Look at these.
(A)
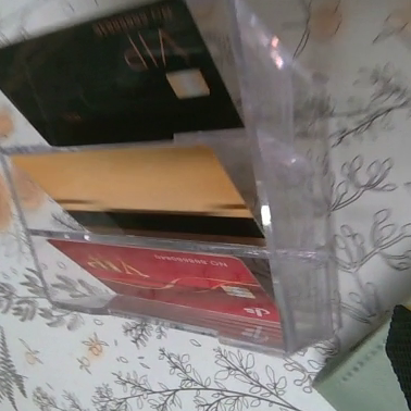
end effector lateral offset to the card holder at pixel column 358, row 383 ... right: 6.0 cm
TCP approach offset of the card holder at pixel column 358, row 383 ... 3.0 cm
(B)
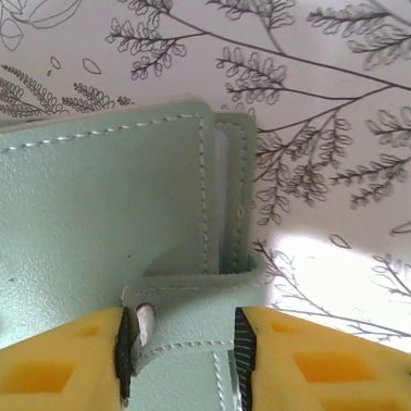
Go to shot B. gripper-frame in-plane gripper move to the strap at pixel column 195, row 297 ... right: 0.2 cm, up: 0.6 cm
